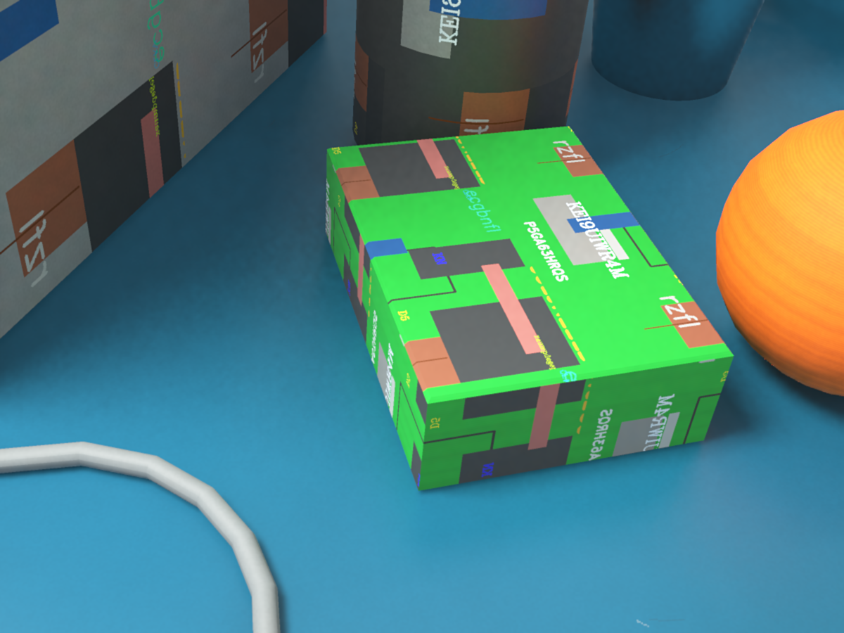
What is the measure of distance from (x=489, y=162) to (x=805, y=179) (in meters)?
0.078

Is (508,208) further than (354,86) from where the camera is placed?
No

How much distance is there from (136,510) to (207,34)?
0.142 meters

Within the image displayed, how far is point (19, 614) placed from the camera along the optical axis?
7.67 inches

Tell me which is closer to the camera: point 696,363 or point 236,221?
point 696,363

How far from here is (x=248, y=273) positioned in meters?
0.273

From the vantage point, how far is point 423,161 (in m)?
0.267

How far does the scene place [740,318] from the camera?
9.53 inches

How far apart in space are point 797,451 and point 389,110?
13.5 cm

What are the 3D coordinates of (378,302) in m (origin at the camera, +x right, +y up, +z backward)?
(-0.010, 0.003, -0.236)

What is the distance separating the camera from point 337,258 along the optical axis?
276 millimetres

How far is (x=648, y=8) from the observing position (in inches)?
13.15

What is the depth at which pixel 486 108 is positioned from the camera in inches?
10.99

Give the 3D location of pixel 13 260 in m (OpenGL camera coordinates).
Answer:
(-0.092, 0.013, -0.243)

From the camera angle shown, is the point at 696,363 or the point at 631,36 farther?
the point at 631,36

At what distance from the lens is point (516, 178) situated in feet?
0.868

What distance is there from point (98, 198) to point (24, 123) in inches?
1.51

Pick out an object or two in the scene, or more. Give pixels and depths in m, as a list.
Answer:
- box (515, 306): 0.228 m
